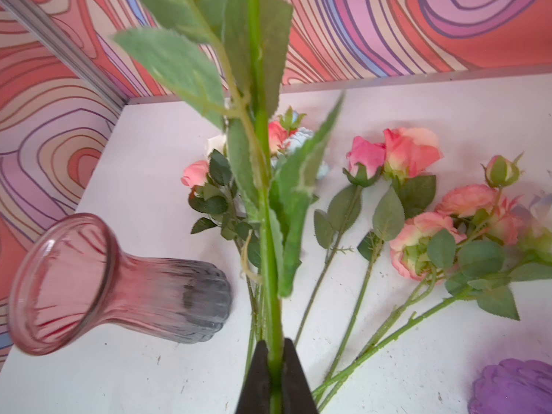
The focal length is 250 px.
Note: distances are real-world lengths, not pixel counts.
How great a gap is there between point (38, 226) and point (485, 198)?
0.789 metres

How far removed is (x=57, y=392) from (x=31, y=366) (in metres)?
0.084

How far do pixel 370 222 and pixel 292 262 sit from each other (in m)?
0.304

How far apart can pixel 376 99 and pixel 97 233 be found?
1.425 ft

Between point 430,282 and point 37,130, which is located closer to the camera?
point 430,282

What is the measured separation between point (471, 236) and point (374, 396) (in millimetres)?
196

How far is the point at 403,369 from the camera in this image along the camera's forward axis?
27.7 centimetres

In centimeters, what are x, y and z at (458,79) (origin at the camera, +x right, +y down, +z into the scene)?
(29.5, -19.3, 41.1)

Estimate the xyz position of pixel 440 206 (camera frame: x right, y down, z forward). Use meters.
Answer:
(0.193, -0.001, 0.295)

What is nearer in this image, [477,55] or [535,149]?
[535,149]

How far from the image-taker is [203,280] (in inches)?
11.93

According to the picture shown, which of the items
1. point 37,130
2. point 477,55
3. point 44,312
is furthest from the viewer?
point 37,130

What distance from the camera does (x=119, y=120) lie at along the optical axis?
61.5 centimetres

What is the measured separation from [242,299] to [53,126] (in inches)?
22.27

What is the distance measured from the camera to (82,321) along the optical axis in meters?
0.162

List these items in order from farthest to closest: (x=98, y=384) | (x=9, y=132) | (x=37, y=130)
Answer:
(x=37, y=130) → (x=9, y=132) → (x=98, y=384)

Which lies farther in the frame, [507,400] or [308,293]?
[308,293]

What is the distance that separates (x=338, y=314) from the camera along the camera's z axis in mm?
316

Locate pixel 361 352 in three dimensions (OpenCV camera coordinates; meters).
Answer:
(0.100, 0.161, 0.292)

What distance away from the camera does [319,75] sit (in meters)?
0.485

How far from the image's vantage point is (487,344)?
0.267m

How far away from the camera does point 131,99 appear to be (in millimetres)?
657

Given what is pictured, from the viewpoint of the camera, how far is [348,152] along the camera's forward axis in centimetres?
36.6
